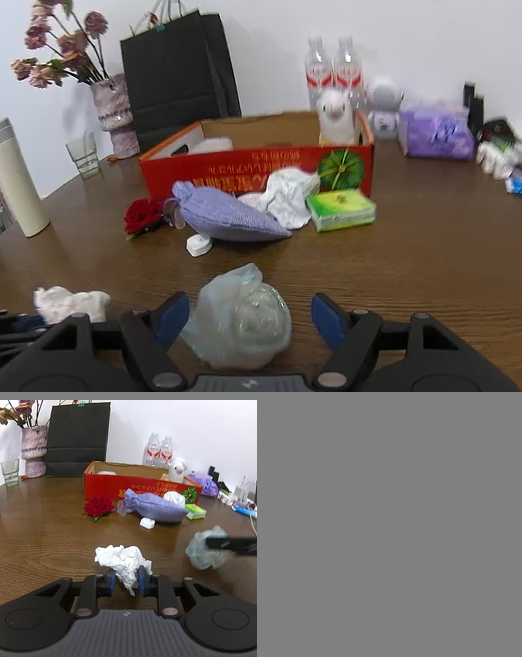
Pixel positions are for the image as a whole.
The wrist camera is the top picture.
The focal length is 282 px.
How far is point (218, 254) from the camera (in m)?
0.281
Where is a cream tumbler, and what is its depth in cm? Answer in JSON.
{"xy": [18, 182], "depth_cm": 36.2}
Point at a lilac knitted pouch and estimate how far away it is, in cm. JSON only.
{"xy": [227, 213], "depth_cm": 25.1}
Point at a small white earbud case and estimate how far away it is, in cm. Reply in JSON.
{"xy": [199, 244], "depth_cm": 28.3}
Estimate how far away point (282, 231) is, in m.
0.276
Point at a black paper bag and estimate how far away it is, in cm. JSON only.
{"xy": [175, 80], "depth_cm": 53.9}
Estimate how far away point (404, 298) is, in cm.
19.2
